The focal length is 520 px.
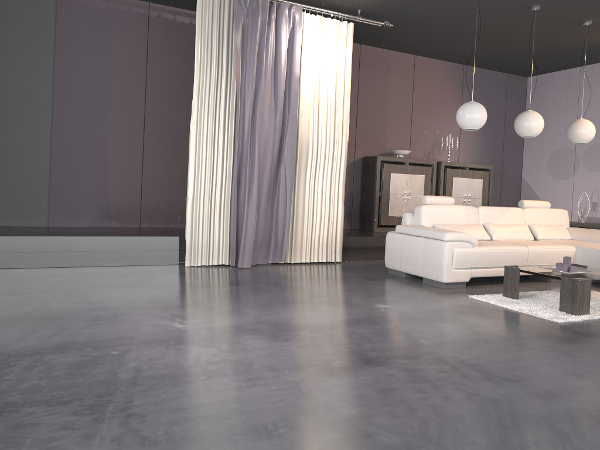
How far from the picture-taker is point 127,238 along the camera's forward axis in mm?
5239

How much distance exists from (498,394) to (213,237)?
12.1 ft

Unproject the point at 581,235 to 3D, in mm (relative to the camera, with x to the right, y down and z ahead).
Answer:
(3356, 435, 6186)

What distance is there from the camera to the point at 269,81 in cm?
554

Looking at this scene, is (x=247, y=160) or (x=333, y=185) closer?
(x=247, y=160)

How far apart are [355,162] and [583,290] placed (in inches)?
161

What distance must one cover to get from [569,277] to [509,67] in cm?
536

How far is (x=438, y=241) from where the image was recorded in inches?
192

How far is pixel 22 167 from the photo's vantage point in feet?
18.7

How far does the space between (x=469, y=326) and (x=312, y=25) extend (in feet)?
12.6

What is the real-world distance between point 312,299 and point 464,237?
66.1 inches

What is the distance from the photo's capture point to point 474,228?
5.61 meters

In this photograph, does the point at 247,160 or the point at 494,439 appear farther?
the point at 247,160

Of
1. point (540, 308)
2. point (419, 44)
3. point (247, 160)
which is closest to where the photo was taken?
point (540, 308)

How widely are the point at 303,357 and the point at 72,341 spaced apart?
123cm

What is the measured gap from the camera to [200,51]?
533 centimetres

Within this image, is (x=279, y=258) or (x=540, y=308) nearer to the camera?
(x=540, y=308)

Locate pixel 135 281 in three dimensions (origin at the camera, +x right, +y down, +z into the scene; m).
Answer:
(-1.42, 0.71, 4.46)

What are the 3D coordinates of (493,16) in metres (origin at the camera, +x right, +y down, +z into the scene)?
(2.28, -2.16, 6.13)

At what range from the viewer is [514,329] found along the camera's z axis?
3455 mm

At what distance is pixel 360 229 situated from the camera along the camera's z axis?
25.0 ft

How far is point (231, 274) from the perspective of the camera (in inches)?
198

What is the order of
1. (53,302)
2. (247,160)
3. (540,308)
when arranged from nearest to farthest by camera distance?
(53,302), (540,308), (247,160)
